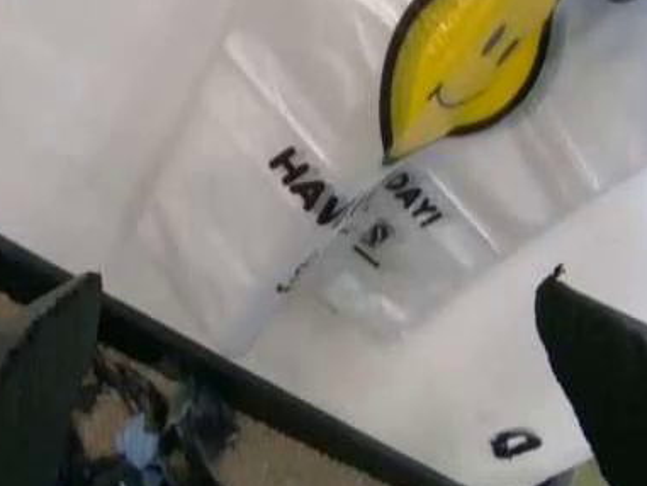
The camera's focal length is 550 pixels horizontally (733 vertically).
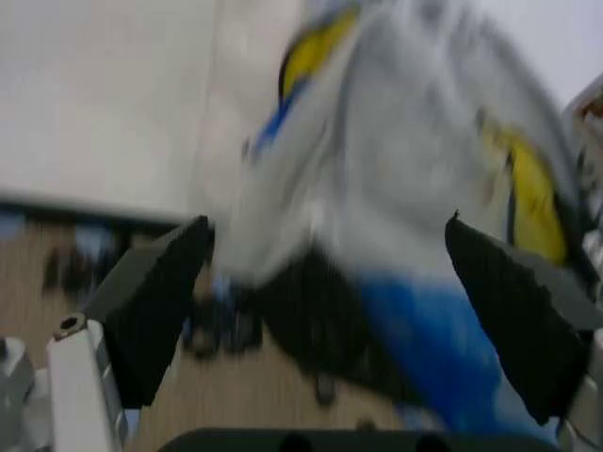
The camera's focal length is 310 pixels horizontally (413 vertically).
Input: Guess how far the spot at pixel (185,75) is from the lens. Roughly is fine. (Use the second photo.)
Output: Looks like 388 millimeters.
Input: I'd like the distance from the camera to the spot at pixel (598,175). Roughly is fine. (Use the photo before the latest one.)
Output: I'd say 398 millimeters.
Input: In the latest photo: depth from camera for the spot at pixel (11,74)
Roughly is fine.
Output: The camera is 350 millimeters from the spot at pixel (11,74).
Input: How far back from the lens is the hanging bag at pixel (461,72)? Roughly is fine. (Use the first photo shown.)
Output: Roughly 294 millimeters.
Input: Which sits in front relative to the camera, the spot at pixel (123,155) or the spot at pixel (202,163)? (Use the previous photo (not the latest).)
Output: Should be the spot at pixel (202,163).
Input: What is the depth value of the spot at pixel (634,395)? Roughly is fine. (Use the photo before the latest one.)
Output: It's roughly 97 millimeters from the lens.
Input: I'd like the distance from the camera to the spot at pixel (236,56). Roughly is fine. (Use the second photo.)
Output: The camera is 330 millimeters from the spot at pixel (236,56).
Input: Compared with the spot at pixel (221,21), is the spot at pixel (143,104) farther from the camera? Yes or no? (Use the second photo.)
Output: yes
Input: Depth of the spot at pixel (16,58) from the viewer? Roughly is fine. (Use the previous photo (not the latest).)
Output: The depth is 350 millimeters.
